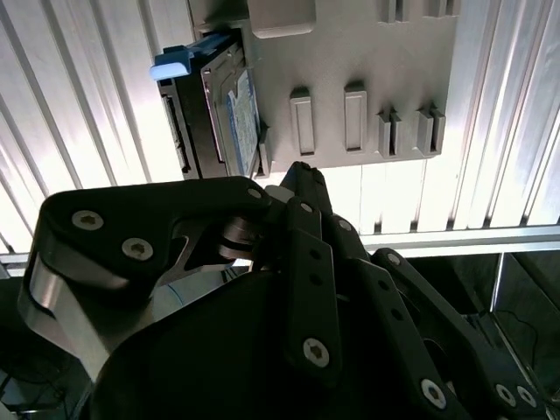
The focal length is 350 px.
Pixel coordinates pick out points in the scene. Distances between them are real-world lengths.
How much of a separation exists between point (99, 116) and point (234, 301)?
0.32 meters

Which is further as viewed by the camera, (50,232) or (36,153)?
(36,153)

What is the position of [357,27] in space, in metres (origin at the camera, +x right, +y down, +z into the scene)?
(0.063, -0.145, 0.276)

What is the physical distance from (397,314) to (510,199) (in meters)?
0.35

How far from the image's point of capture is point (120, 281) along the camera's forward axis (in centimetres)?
7.1

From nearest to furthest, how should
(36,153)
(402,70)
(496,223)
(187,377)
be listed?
1. (187,377)
2. (402,70)
3. (36,153)
4. (496,223)

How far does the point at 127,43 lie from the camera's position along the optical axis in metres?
0.29

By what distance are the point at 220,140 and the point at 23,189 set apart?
12.42 inches

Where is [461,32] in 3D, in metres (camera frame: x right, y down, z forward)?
(0.148, -0.143, 0.279)

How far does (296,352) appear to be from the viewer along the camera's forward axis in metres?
0.07

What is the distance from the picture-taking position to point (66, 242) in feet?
0.23

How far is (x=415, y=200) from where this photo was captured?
14.41 inches

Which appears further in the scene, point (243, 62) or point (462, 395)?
point (243, 62)

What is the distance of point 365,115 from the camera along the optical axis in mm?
305

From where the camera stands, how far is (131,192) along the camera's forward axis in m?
0.09

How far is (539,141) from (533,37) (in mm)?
98

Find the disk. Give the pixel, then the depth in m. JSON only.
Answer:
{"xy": [222, 115], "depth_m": 0.185}

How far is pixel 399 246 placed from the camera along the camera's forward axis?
1.307 feet
